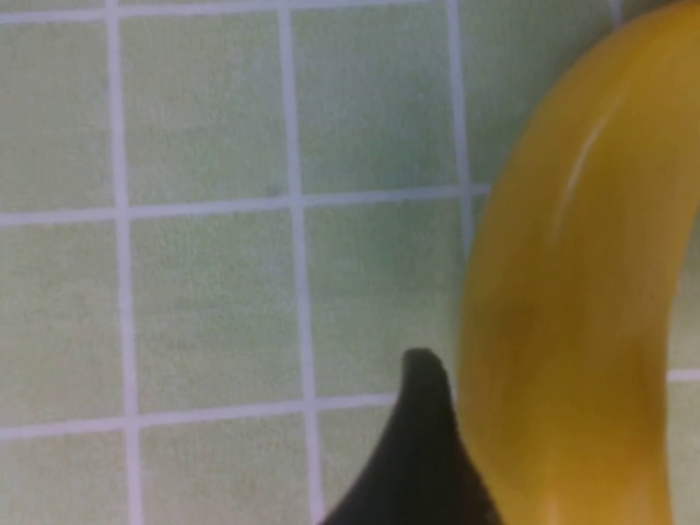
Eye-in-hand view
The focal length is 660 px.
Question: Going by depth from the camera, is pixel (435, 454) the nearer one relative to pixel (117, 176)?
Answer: yep

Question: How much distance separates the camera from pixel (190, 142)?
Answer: 16.9 centimetres

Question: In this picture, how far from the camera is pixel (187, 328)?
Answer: 16.6 centimetres

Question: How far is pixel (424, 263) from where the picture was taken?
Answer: 16.6 centimetres

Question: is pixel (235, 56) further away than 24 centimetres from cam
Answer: nope

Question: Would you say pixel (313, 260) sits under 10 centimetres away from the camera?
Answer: nope

